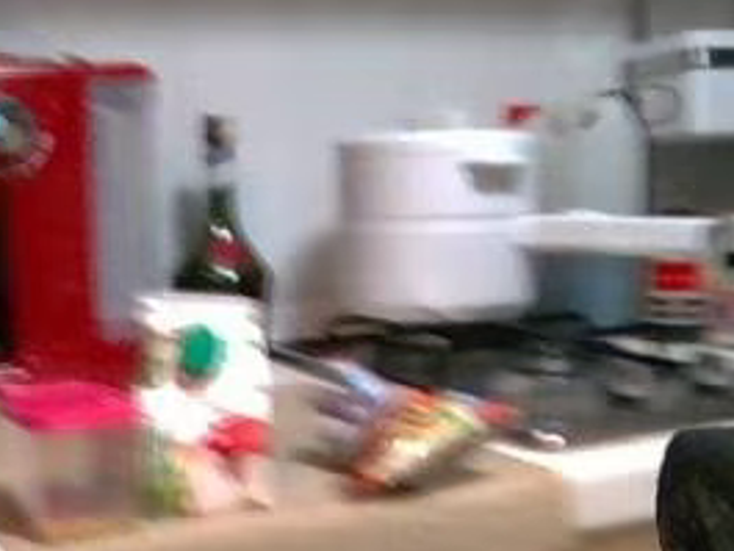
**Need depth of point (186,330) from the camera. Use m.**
roughly 0.592 m

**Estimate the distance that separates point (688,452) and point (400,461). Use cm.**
roughly 51.4 cm

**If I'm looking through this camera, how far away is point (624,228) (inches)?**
roughly 38.6 in

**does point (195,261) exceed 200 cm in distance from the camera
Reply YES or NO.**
NO

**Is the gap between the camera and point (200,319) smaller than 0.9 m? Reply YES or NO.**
YES

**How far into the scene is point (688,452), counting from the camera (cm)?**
roughly 9.9 cm

